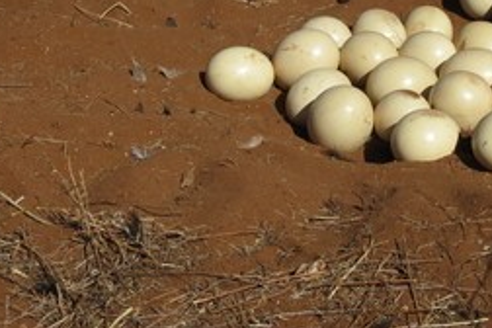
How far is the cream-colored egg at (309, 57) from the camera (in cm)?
437.1
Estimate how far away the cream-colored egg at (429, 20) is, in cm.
463.7
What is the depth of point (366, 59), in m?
4.359
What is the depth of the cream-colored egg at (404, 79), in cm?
419.1
